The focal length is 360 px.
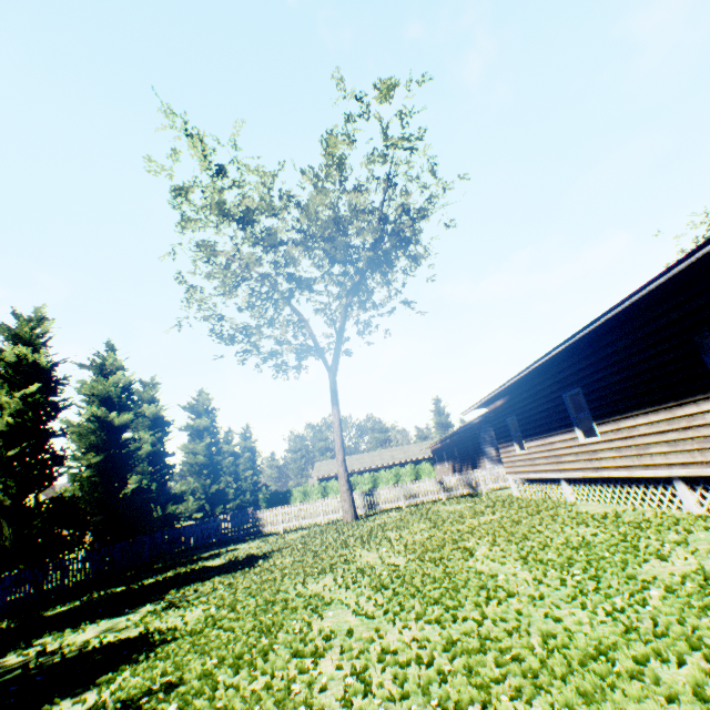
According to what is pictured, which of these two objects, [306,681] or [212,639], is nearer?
[306,681]

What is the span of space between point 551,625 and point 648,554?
2.92 metres

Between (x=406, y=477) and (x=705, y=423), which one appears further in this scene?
(x=406, y=477)

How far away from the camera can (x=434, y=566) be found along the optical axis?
7785 millimetres

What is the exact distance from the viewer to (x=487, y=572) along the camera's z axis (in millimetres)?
6441

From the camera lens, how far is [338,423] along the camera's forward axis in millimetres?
21219

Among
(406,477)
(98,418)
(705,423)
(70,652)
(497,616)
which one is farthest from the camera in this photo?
(406,477)

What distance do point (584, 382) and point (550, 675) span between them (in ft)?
29.6

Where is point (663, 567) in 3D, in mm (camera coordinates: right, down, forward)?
(4644, 3193, 5336)

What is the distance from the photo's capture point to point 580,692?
3012mm

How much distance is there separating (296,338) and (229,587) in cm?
1509

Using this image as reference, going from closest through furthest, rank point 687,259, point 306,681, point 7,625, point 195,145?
1. point 306,681
2. point 687,259
3. point 7,625
4. point 195,145

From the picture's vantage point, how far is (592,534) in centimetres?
770

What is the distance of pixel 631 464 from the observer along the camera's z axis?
9.23 m

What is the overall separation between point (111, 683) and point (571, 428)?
12.5 m

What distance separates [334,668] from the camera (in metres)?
4.26

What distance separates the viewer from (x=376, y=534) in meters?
13.3

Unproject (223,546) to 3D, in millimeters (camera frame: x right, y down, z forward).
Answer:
(-7221, 10512, 19500)

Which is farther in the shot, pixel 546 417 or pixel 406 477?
pixel 406 477

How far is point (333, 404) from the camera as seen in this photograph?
21594 millimetres

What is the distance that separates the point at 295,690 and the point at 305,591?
396cm

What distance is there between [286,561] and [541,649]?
911cm

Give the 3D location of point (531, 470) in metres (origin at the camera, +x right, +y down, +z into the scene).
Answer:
(7.39, 4.84, 14.84)
